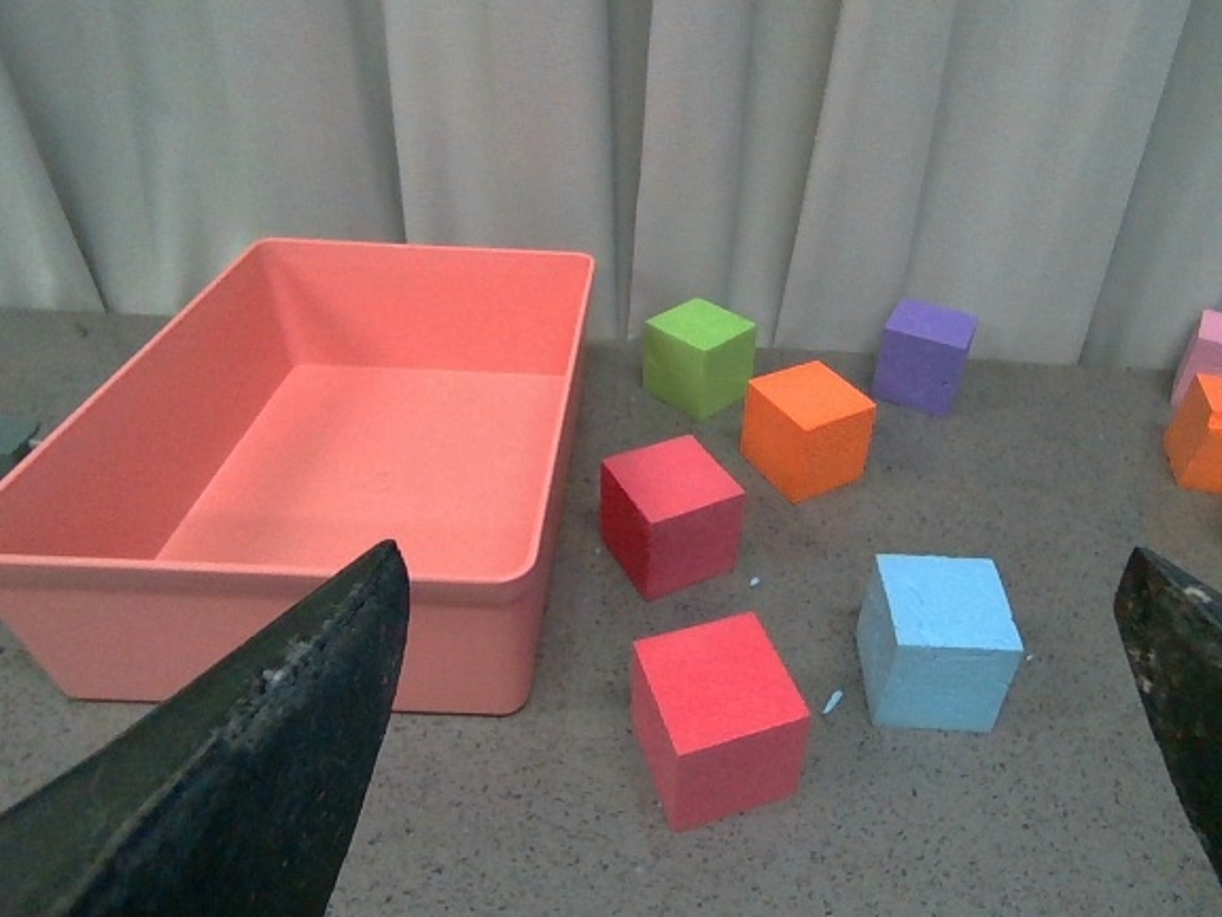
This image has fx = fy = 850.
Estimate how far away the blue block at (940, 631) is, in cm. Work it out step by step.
Physical size ≈ 8.4 cm
Edge pixels: (936, 728), (944, 556)
Apparent size = √((944 − 936)² + (728 − 556)²) = 172 px
Depth = focal length × physical size ÷ apparent size = 850 × 8.4 ÷ 172 = 41.5 cm
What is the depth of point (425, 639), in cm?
37.1
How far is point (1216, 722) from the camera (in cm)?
8.3
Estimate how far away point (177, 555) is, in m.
0.487
